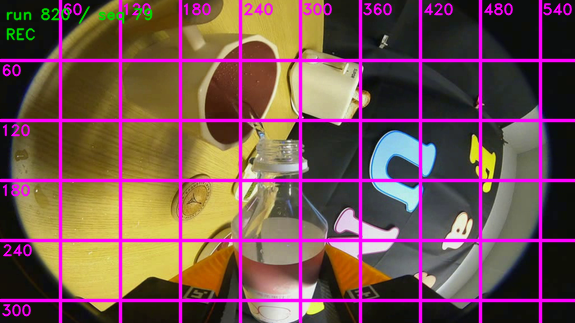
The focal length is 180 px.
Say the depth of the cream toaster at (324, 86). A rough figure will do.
356 millimetres

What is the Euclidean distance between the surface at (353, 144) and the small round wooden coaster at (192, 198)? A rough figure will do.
587 millimetres

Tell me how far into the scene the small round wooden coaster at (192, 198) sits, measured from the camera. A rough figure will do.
259 millimetres

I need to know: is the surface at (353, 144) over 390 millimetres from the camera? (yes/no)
Yes

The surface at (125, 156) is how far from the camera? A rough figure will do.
136 millimetres

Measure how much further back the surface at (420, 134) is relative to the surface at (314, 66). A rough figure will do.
290 millimetres

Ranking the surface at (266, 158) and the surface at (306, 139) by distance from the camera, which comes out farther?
The surface at (306, 139)

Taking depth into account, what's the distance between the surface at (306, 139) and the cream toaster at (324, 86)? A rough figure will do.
345 millimetres

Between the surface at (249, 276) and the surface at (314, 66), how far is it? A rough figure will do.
426 millimetres

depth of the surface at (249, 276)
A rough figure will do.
96 millimetres

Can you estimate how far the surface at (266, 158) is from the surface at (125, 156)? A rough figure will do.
159 millimetres

